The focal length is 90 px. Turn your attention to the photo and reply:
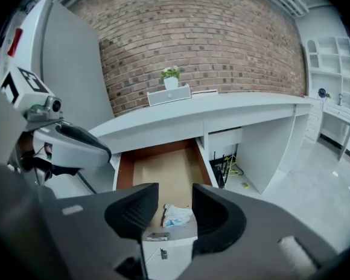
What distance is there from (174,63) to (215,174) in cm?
102.3

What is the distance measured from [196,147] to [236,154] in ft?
2.765

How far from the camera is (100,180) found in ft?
1.245

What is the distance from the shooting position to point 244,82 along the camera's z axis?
658 mm

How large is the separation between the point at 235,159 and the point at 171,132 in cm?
97.2

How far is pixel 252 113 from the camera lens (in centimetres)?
19.9

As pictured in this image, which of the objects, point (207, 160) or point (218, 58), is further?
point (218, 58)

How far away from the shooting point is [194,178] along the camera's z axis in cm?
30.9

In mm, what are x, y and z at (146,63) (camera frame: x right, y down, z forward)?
(-216, -588, 560)

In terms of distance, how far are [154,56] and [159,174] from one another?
79.7cm

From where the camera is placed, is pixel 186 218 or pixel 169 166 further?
pixel 169 166

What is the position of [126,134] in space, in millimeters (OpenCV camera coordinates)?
(-130, -14, 228)

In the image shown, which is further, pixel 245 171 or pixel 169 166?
pixel 245 171

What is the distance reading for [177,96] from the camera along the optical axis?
49.5cm

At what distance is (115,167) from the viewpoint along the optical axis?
0.892 feet

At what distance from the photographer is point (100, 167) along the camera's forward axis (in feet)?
1.329

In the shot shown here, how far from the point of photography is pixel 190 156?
0.368 meters
